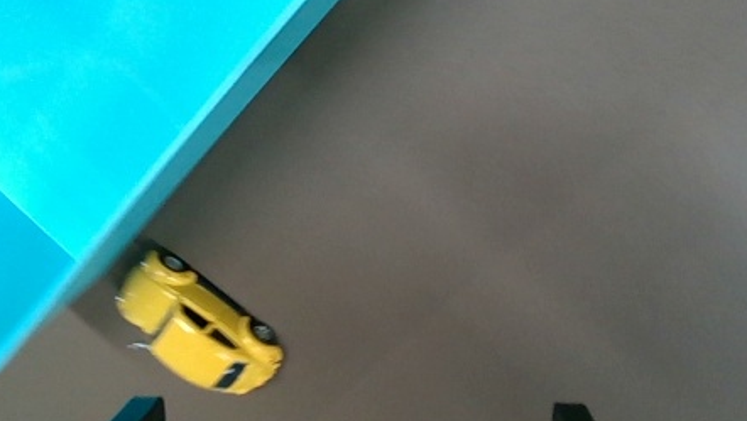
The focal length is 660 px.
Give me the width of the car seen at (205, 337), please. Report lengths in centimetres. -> Something like 5.4 centimetres.
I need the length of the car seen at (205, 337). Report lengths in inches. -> Best guess, 4.2 inches.
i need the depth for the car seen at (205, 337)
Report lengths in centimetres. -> About 38.3 centimetres from the camera.
